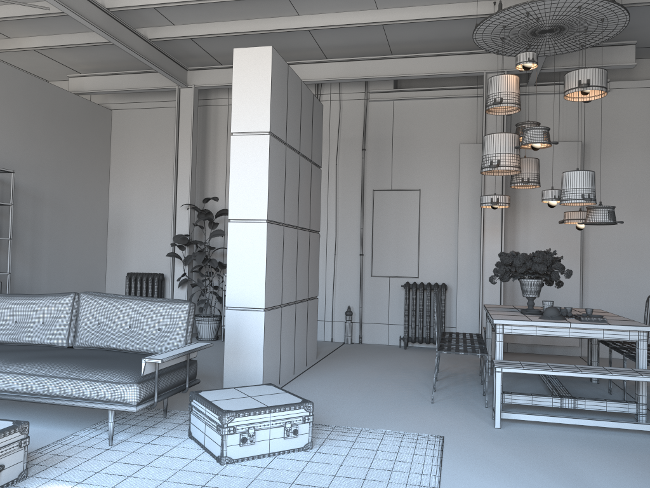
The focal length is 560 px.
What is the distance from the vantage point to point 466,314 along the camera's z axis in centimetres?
810

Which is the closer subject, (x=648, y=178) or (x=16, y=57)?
(x=648, y=178)

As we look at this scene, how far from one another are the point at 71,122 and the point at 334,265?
464 cm

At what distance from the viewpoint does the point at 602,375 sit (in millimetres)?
4166

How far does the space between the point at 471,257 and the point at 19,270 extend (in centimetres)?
634

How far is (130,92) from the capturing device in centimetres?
902

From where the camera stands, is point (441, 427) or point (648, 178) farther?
point (648, 178)

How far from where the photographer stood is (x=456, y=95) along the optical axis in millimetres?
8334

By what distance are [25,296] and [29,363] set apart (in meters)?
0.96

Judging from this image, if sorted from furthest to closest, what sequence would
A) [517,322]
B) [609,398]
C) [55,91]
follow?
[55,91] > [609,398] > [517,322]

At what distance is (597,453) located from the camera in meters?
3.81

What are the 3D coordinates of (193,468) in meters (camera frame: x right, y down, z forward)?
(-0.78, 1.33, 3.35)

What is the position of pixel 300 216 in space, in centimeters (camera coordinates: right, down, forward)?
(-27, -31, 630)

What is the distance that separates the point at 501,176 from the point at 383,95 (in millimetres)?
2276

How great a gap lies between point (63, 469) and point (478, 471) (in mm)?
2463

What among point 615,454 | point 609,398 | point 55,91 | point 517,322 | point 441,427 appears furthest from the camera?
point 55,91

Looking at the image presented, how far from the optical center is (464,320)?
26.6ft

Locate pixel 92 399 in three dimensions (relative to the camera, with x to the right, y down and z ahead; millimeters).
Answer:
(-1514, 1010, 3663)

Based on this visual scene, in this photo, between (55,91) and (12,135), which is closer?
(12,135)

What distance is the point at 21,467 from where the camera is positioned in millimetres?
3110

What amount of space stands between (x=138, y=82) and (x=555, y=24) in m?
6.24

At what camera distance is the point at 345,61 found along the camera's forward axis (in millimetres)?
8165

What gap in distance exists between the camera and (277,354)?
5585 millimetres
